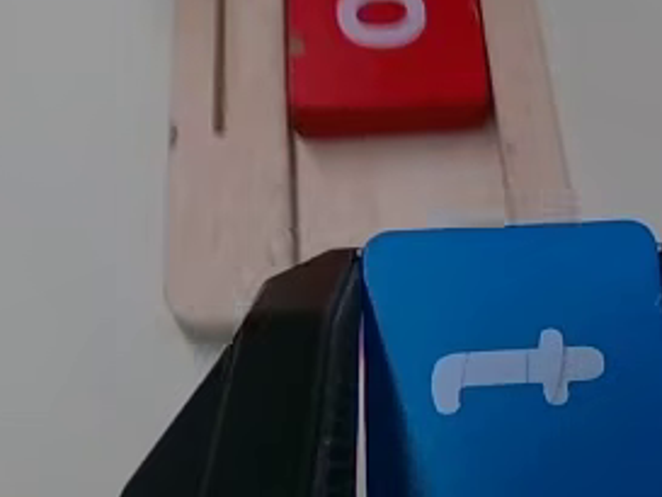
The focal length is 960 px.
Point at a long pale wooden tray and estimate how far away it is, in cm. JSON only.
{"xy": [263, 200], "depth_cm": 15.1}
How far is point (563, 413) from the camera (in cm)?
9.0
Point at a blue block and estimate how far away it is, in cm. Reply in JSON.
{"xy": [515, 345], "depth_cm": 9.2}
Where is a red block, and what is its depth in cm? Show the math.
Location: (386, 49)
Opposite edges: (290, 53), (481, 38)
Span in pixels = sqrt((481 - 290)**2 + (53 - 38)**2) = 192 px
Physical span ~ 3.0 cm
Depth = focal length * physical span / span in pixels = 960 * 3.0 / 192 = 15.0 cm
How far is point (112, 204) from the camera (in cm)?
15.0
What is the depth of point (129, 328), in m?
0.142
